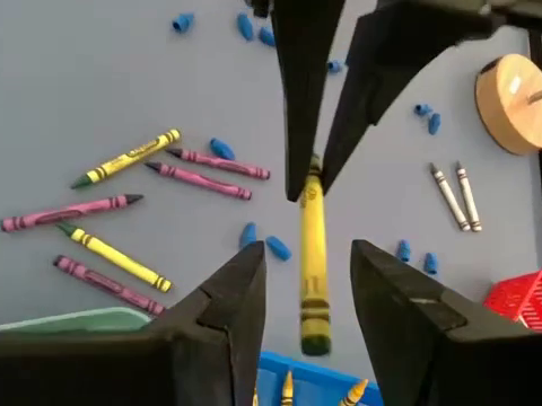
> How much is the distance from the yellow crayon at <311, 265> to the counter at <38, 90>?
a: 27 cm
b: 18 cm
a
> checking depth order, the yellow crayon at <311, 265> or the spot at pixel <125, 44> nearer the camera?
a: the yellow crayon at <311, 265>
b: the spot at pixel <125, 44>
a
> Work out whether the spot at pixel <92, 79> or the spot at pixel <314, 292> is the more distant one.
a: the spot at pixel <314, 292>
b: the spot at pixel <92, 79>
b
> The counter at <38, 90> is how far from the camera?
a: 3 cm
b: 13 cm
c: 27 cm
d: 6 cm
c
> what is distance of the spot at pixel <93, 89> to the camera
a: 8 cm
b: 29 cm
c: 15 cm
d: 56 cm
b
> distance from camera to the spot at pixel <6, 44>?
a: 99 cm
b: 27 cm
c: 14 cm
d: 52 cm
b
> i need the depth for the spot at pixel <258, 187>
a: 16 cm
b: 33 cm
b
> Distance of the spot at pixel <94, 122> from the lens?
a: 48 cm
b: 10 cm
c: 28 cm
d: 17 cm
c
